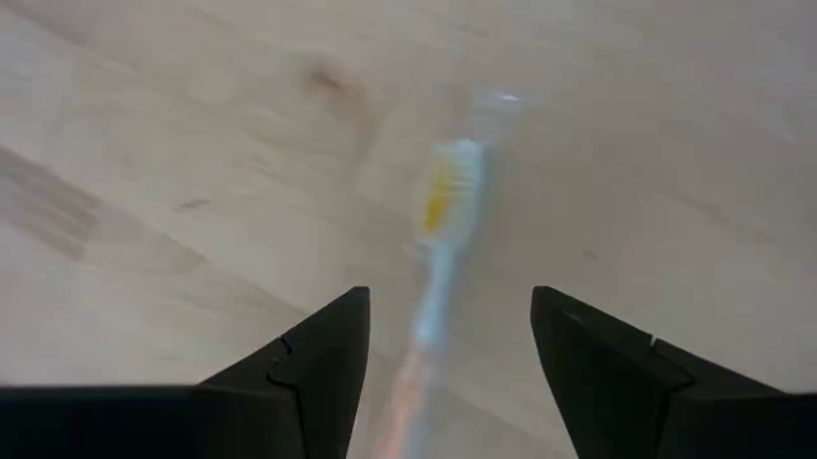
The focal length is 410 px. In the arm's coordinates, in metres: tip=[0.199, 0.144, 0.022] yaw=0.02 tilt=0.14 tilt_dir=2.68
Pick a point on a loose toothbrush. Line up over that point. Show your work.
Loose toothbrush: at (434, 260)
Spot straight below the gripper: (454, 253)
Gap right in the image ≈ -0.007 m
Gap up in the image ≈ -0.003 m
Image right, in the arm's axes = (cos(yaw), sin(yaw)) = (cos(0.02), sin(0.02)) = (1.000, 0.020)
Image up, in the arm's axes = (-sin(yaw), cos(yaw)) = (-0.020, 1.000)
Move = gap right * image right + gap up * image up = -0.007 * (1.000, 0.020) + (-0.003) * (-0.020, 1.000) = (-0.007, -0.003) m
Goal = tip + move = (0.199, 0.144) + (-0.007, -0.003) = (0.192, 0.141) m
Distance to move = sqrt((-0.007)^2 + (-0.003)^2) = 0.008 m
Lined up before the move (within 0.02 m)? 0.008 < 0.02, so yes
